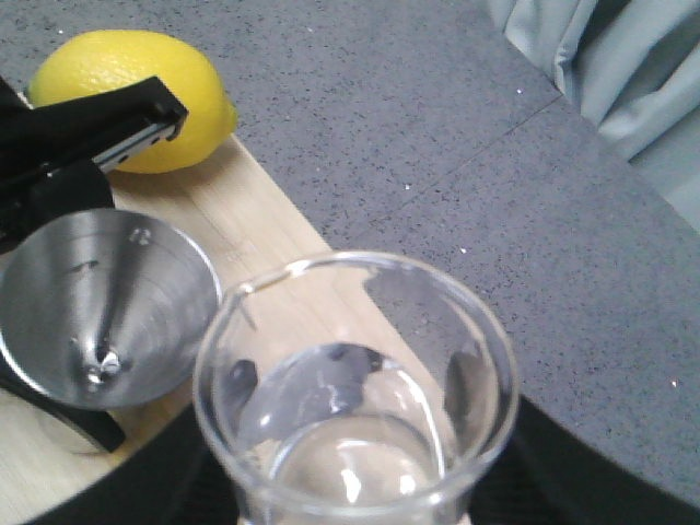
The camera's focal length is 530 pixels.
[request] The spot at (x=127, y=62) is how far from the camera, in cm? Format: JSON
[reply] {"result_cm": 23.2}
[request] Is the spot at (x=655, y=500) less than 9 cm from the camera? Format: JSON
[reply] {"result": true}
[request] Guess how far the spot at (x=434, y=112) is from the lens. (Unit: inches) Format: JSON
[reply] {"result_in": 16.6}
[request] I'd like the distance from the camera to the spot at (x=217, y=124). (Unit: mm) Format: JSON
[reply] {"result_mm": 260}
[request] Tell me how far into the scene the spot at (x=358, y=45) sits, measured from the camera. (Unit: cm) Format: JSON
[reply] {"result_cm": 42.3}
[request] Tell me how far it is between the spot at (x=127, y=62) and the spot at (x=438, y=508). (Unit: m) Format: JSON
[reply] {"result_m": 0.225}
